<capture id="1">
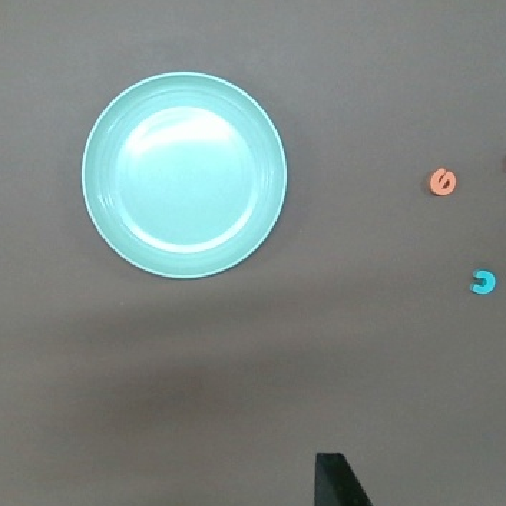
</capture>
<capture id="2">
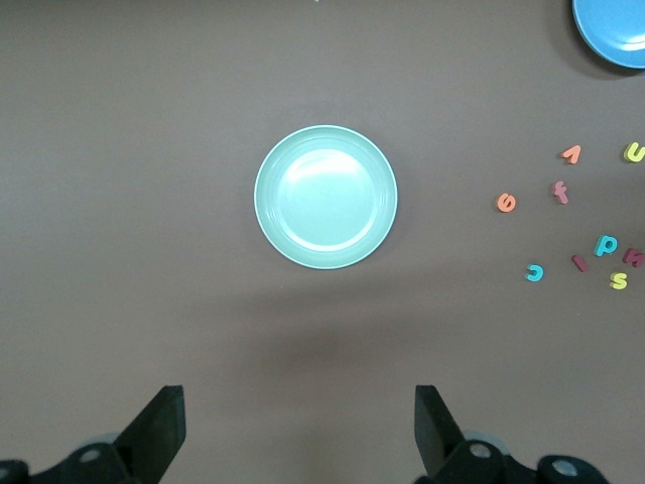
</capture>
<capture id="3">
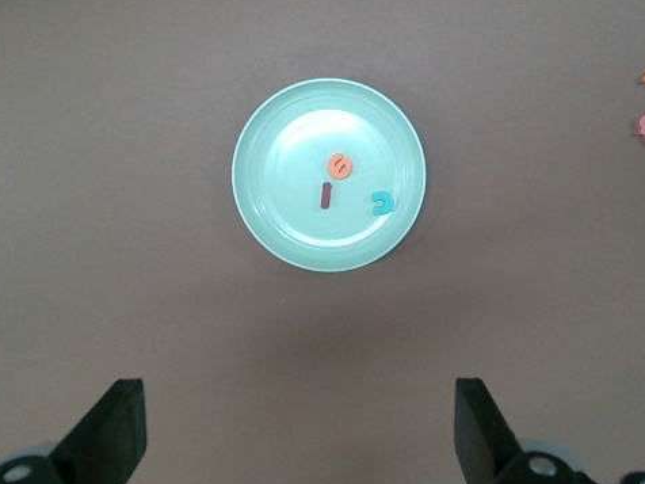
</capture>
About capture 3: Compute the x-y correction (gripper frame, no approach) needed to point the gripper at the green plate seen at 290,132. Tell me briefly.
The move is 36 mm left and 90 mm up.
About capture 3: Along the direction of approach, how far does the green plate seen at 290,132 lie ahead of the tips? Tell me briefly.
394 mm more.
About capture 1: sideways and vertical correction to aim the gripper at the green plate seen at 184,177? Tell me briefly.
Shift 6 mm right and 106 mm up.
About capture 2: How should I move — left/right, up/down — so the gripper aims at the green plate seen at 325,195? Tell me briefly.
Jog 10 mm right and 99 mm up.
